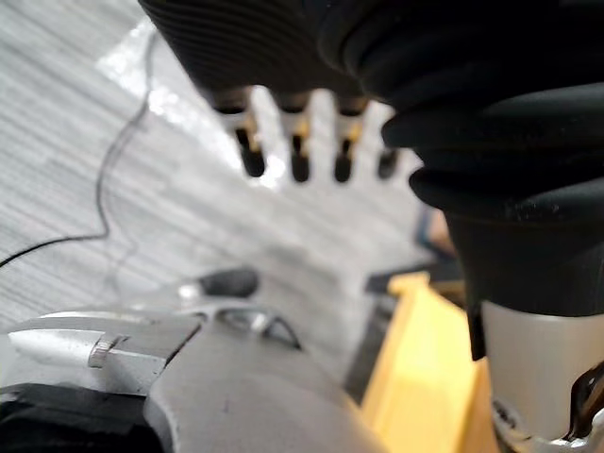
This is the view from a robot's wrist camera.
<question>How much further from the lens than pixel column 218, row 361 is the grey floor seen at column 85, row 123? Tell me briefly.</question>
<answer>By about 39.5 centimetres.</answer>
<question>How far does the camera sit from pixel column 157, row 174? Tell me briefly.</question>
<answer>Somewhere near 56.1 centimetres.</answer>
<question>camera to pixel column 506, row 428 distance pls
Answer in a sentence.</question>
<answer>The depth is 9.4 centimetres.</answer>
